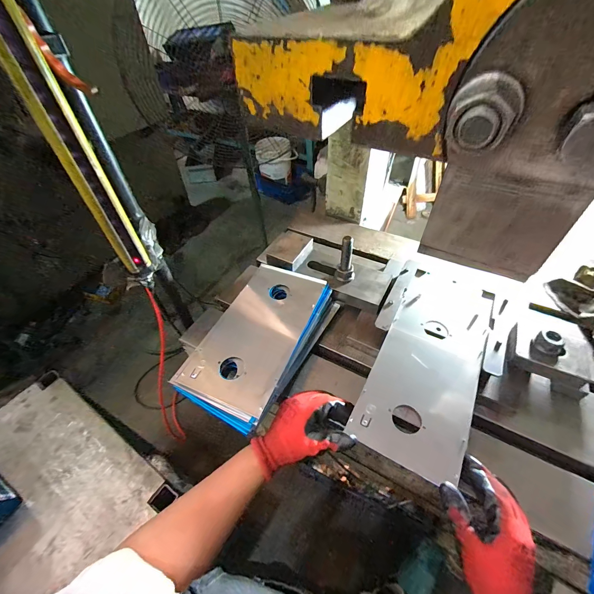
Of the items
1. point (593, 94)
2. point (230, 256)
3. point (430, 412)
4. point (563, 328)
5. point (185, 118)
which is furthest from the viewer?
point (185, 118)

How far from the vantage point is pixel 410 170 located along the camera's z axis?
1063mm

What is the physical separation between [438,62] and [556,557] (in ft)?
1.893

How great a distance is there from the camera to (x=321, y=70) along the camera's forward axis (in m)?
0.202

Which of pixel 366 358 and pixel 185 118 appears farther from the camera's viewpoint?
pixel 185 118

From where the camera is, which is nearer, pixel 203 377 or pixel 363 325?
pixel 203 377

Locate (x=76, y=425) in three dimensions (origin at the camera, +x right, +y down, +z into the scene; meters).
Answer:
(-0.488, 0.284, 0.661)

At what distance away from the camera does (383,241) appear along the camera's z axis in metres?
0.767

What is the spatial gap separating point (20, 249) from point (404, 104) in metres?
0.513

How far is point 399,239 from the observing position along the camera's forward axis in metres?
0.762

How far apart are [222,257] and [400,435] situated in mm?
1903

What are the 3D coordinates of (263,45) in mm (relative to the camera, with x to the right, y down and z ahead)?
(-24, -179, 212)

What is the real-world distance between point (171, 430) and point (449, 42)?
4.796 feet

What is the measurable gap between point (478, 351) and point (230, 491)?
16.61 inches

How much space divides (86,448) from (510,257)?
0.854 m

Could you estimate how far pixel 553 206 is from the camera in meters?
0.346

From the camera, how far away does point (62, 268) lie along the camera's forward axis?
64.6 centimetres

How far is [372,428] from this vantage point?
407mm

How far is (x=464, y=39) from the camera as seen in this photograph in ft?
0.524

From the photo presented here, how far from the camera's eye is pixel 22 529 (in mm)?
543

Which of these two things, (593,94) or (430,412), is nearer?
(593,94)

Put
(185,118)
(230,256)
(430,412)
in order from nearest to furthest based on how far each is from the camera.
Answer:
(430,412) → (230,256) → (185,118)

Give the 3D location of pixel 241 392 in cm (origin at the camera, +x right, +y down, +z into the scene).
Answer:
(-8.3, 14.2, 44.3)
